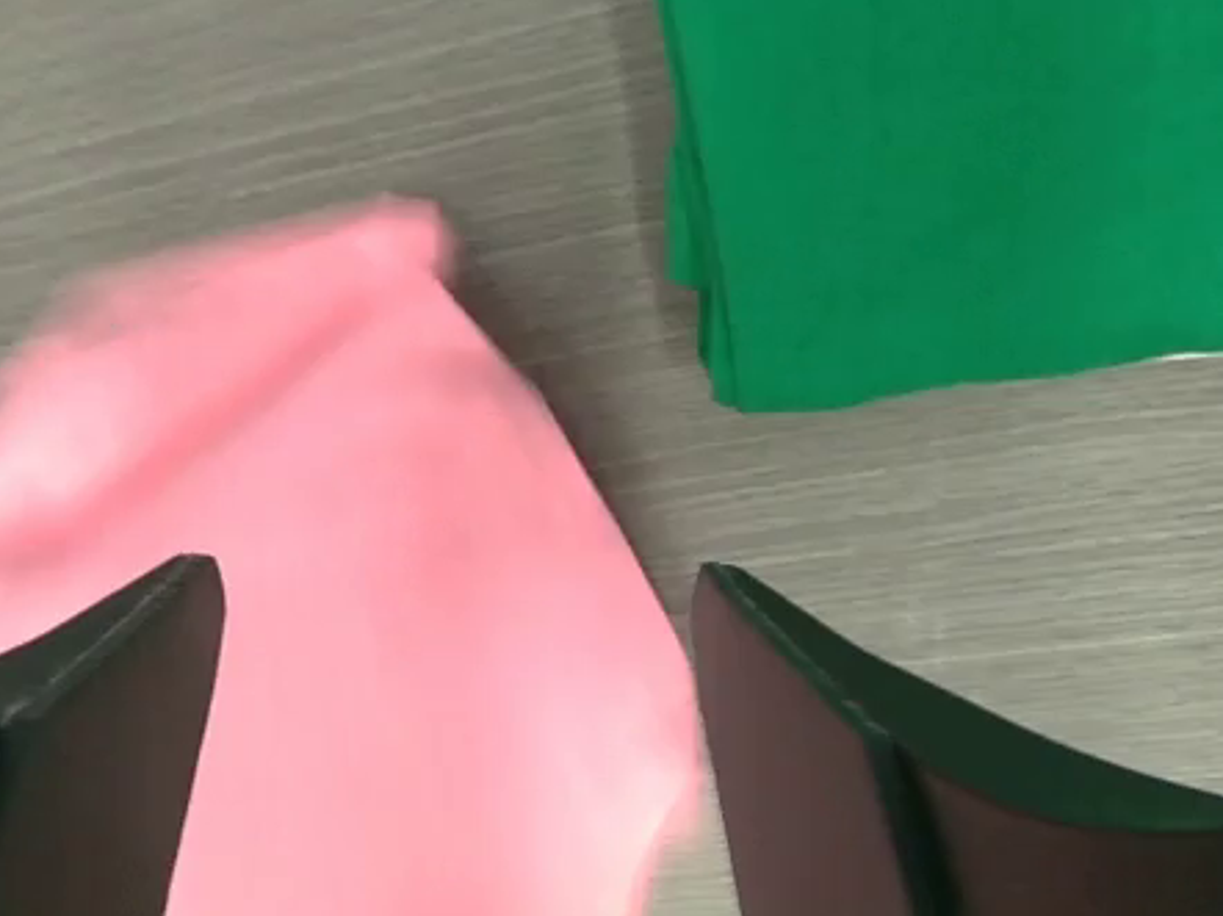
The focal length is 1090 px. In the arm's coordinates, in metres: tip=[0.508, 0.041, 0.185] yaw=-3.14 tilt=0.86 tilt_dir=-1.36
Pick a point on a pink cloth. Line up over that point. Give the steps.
Pink cloth: at (449, 762)
Going straight down, the gripper lands at: (588, 500)
Error right in the picture ≈ -0.039 m
Error up in the picture ≈ -0.077 m
Picture right, in the arm's axes = (cos(yaw), sin(yaw)) = (cos(-3.14), sin(-3.14)) = (-1.000, -0.002)
Picture up, in the arm's axes = (-sin(yaw), cos(yaw)) = (0.002, -1.000)
Move = error right · picture right + error up · picture up = -0.039 · (-1.000, -0.002) + (-0.077) · (0.002, -1.000) = (0.039, 0.077) m
Target = tip + move = (0.508, 0.041) + (0.039, 0.077) = (0.547, 0.118) m
Distance to move = √(0.039² + 0.077²) = 0.086 m
Already lined up (within 0.02 m)? 0.086 ≥ 0.02, so no
